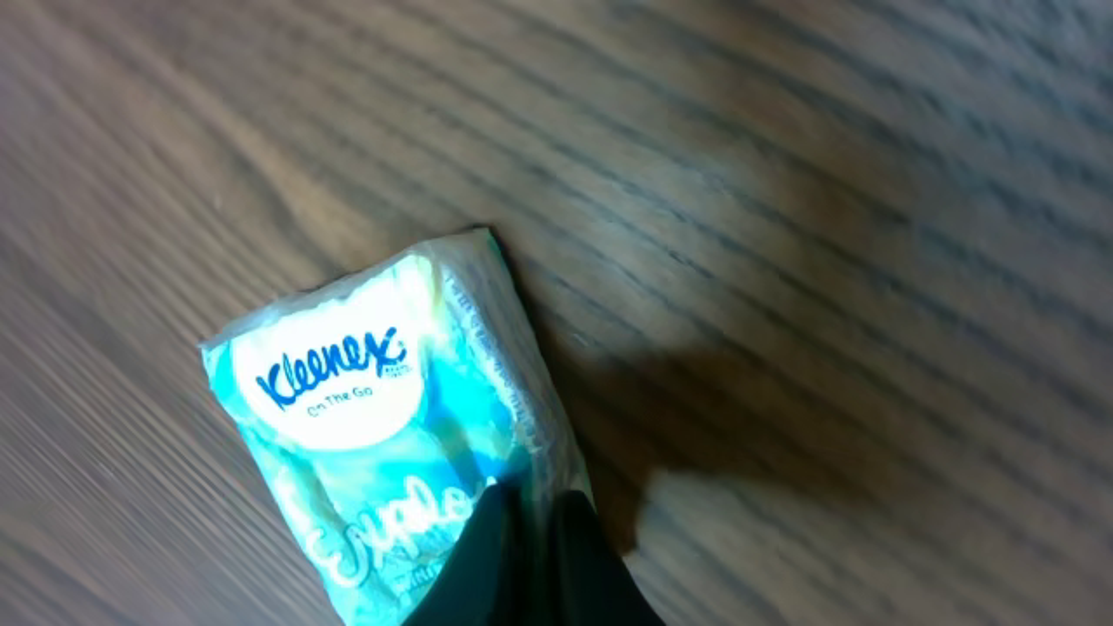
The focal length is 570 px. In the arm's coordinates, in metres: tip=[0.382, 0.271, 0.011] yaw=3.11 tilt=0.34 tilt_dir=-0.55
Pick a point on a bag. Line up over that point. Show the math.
Bag: at (379, 381)
Where the gripper would land: (550, 517)
Offset right in the image ≈ -0.029 m
Offset up in the image ≈ 0.023 m
Image right, in the arm's axes = (cos(yaw), sin(yaw)) = (cos(3.11), sin(3.11)) = (-1.000, 0.032)
Image up, in the arm's axes = (-sin(yaw), cos(yaw)) = (-0.032, -1.000)
Move = offset right × image right + offset up × image up = -0.029 × (-1.000, 0.032) + 0.023 × (-0.032, -1.000) = (0.028, -0.024) m
Target = tip + move = (0.382, 0.271) + (0.028, -0.024) = (0.410, 0.247) m
Distance to move = √(0.028² + (-0.024)²) = 0.037 m
Lined up already (within 0.02 m)? 0.037 ≥ 0.02, so no
